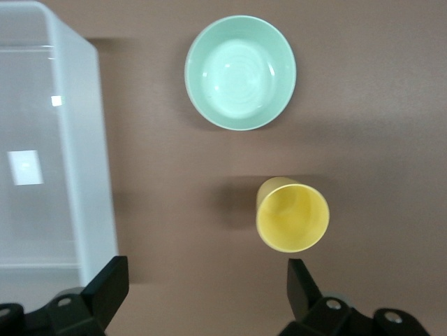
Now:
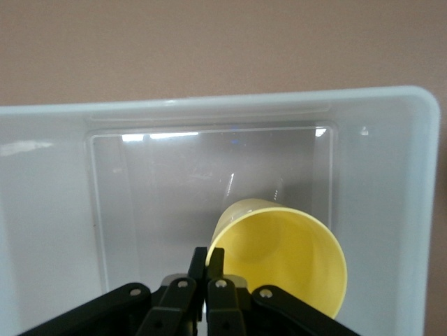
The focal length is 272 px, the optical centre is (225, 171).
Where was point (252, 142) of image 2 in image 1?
[38, 59]
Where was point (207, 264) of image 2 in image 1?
on the gripper
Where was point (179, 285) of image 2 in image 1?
on the gripper
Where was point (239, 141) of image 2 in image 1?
[29, 59]
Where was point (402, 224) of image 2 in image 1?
[67, 91]
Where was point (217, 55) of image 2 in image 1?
out of view
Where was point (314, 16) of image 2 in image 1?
out of view
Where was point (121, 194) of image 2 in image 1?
out of view
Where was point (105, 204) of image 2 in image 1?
out of view
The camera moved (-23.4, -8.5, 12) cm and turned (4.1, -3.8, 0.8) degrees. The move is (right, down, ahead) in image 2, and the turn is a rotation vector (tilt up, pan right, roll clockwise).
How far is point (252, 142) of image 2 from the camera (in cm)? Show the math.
Same point in image 1: (38, 59)
Lens distortion: small
With the camera's turn undone = (38, 59) rotated by (-4.1, 3.8, -0.8) degrees = (66, 88)
Parallax in x = 66 - 252 = -186 px
Pixels from centre = 66 - 225 = -159 px
Depth = (focal length · move right - pixels from centre · move ahead) / parallax = (272 · (-23.4) - (-159) · 12) / (-186) = (-6364.8 - (-1908)) / (-186) = -4456.8 / (-186) = 24.0 cm
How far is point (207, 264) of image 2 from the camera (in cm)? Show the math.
Same point in image 1: it moves with the camera, so can't triangulate
Estimated depth ≈ 14.0 cm
